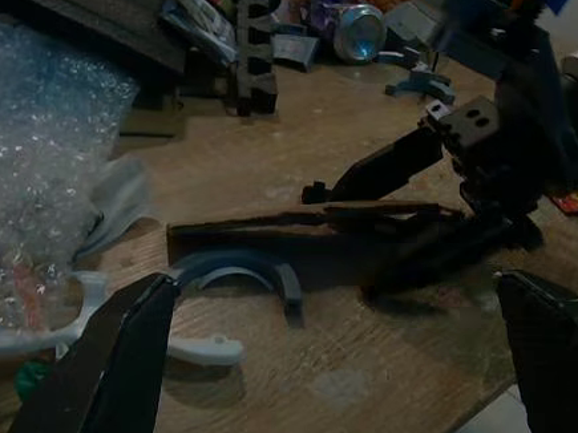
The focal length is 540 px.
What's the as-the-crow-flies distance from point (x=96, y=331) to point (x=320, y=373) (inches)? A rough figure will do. It comes to 6 inches.
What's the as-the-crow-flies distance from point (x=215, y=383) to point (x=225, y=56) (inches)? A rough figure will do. It comes to 12 inches.
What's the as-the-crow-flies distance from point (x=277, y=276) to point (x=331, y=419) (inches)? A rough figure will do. It comes to 3 inches.
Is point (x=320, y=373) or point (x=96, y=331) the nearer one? The closer one is point (x=96, y=331).
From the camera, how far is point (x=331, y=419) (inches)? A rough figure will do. Roughly 8 inches.
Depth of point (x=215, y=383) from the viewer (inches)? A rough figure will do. I'd say 9 inches.
